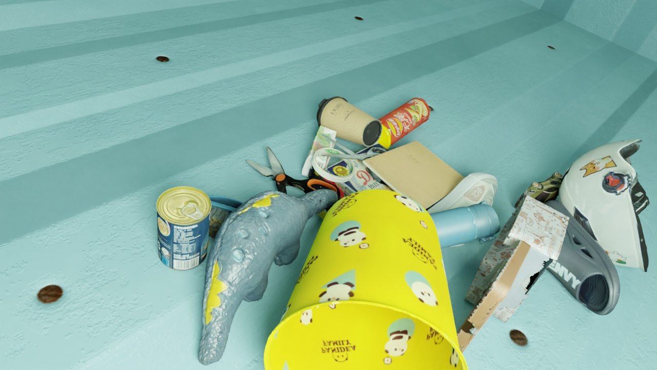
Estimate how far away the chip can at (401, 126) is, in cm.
112.7
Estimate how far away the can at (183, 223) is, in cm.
70.4
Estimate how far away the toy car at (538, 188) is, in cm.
104.2
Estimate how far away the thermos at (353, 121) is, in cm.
103.2
